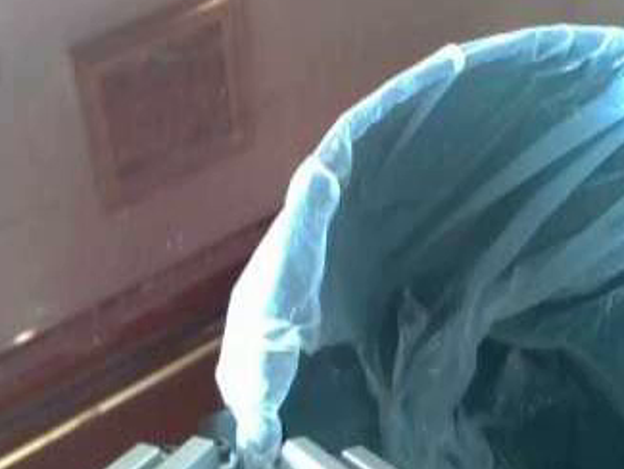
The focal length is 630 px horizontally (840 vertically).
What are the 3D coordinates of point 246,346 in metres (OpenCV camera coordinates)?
(-0.021, 0.026, 0.193)

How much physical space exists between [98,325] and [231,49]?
0.882 feet

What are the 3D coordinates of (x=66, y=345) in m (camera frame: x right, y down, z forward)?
(-0.169, 0.057, 0.410)

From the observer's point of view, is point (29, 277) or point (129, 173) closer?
point (29, 277)

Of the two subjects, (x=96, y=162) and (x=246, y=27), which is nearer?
(x=96, y=162)

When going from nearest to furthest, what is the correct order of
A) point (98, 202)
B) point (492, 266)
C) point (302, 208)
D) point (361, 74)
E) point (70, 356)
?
point (302, 208) < point (492, 266) < point (70, 356) < point (98, 202) < point (361, 74)

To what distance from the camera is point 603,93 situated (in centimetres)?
27.4

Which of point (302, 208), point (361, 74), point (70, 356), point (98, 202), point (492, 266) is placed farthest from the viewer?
point (361, 74)

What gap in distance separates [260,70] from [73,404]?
0.919ft

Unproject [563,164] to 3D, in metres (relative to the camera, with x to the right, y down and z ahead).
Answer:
(0.105, -0.023, 0.289)

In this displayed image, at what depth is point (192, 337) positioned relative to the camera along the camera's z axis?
47.0cm

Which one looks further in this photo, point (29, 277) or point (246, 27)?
point (246, 27)

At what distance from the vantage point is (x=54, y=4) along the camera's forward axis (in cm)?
67.2

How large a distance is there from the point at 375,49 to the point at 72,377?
0.355 metres

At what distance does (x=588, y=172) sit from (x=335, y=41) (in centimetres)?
35.7

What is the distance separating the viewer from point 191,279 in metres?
0.444

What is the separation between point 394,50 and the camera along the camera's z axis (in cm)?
59.7

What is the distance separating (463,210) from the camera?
28.5cm

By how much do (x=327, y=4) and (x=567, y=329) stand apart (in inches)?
15.89

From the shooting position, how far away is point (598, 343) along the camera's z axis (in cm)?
31.8

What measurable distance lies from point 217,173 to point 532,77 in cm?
28.1

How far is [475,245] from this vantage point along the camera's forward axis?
29.6cm

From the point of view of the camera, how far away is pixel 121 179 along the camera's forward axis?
48.9cm
